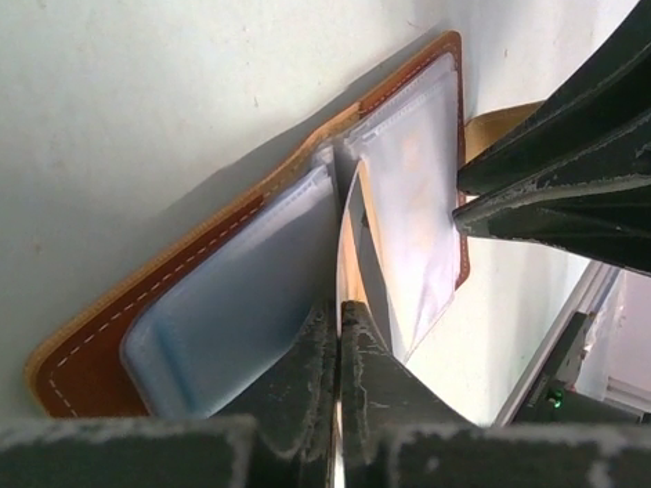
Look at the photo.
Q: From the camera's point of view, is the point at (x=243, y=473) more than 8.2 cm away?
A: no
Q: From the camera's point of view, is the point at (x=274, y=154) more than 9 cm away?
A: yes
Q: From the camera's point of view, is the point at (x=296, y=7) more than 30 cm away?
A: no
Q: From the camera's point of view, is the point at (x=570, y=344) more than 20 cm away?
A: yes
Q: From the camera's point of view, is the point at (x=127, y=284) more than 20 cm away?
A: no
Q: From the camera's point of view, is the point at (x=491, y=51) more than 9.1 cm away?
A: yes
